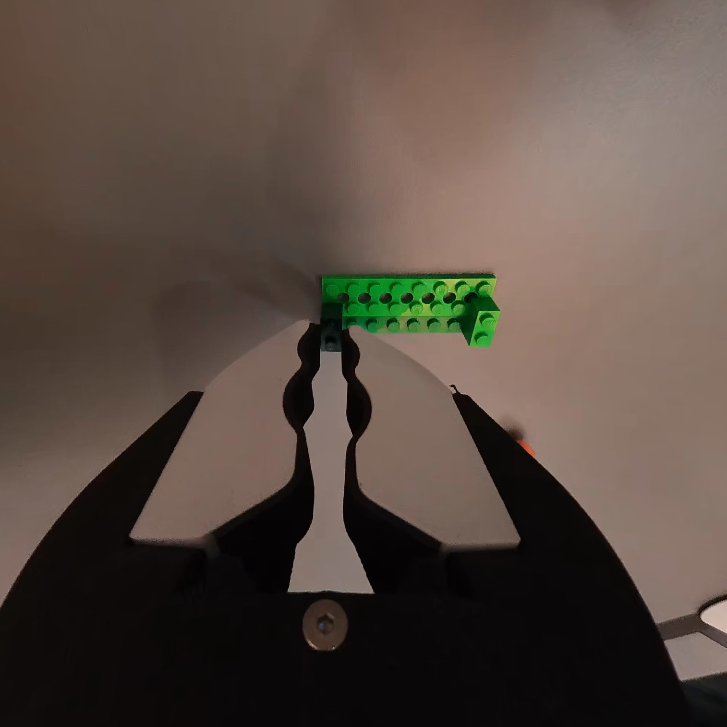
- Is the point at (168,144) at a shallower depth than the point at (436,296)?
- Yes.
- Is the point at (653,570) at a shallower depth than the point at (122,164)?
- No.
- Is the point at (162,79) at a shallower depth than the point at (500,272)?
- Yes.
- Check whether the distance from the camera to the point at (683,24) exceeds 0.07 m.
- Yes.
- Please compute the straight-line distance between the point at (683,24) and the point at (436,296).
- 0.094 m.
